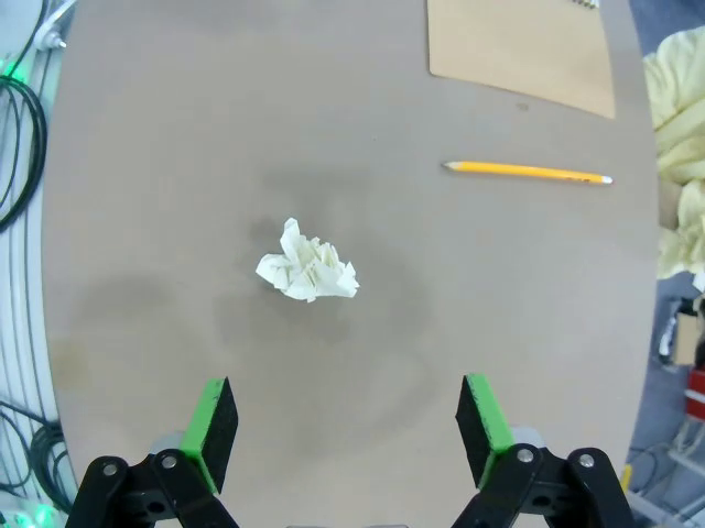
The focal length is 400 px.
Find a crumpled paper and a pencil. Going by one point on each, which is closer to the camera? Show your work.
Crumpled paper: at (306, 267), depth ≈ 26.7 cm
Pencil: at (528, 172), depth ≈ 30.8 cm
Comparison: 26.7 < 30.8
Closer: crumpled paper
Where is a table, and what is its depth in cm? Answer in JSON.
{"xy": [144, 220], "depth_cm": 27.0}
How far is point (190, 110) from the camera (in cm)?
26.9
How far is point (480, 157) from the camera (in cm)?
30.5
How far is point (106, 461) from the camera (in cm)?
8.2
